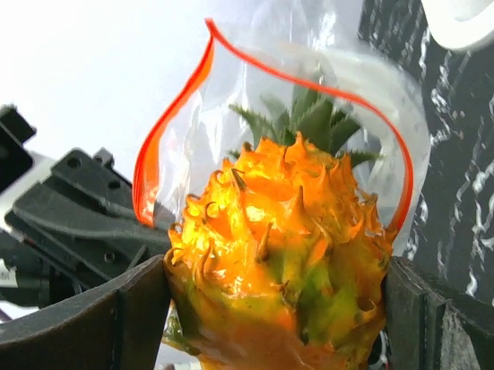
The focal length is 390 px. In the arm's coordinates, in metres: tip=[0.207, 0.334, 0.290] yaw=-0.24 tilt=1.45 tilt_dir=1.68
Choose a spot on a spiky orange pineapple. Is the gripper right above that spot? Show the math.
Spiky orange pineapple: at (276, 260)
Spot straight below the gripper: (278, 263)
Offset right in the picture ~ 0.028 m
Offset up in the picture ~ -0.005 m
Picture right, in the arm's axes = (cos(yaw), sin(yaw)) = (cos(-0.24), sin(-0.24)) = (0.971, -0.238)
Picture up, in the arm's axes = (-sin(yaw), cos(yaw)) = (0.238, 0.971)
Move = offset right * picture right + offset up * picture up = 0.028 * (0.971, -0.238) + (-0.005) * (0.238, 0.971) = (0.026, -0.012) m
Goal = tip + move = (0.207, 0.334) + (0.026, -0.012) = (0.233, 0.322) m
Length of the move = sqrt(0.026**2 + (-0.012)**2) = 0.029 m
Lined up (within 0.02 m)? 0.029 >= 0.02, so no
